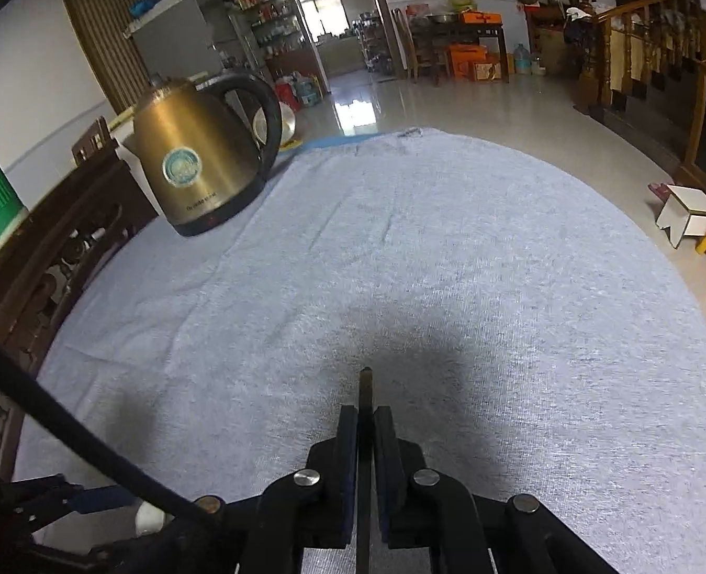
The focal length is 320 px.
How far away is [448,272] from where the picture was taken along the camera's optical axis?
23.6cm

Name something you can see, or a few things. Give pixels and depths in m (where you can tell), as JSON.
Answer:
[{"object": "thin dark chopstick", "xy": [365, 396]}, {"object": "brass electric kettle", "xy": [199, 166], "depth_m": 0.346}]

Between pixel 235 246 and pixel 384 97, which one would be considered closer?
pixel 235 246

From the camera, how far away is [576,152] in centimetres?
147.7

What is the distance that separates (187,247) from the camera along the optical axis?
389mm

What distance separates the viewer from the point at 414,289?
0.233 metres

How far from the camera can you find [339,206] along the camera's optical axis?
34.0 cm

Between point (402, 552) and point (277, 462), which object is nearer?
point (402, 552)

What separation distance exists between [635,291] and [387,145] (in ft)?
1.183

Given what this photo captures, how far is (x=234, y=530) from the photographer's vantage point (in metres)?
0.058

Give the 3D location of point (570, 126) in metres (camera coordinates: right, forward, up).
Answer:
(1.562, 1.755, 1.252)

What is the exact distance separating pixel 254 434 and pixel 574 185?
0.383 m

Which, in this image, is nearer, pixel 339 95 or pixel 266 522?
pixel 266 522

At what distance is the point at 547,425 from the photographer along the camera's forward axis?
0.142 meters

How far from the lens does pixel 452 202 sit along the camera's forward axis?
29.6 cm

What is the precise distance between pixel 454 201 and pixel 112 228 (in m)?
0.739

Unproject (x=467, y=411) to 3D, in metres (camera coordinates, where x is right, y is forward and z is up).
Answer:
(0.064, 0.162, -0.068)

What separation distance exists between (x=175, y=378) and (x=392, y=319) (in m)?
0.188
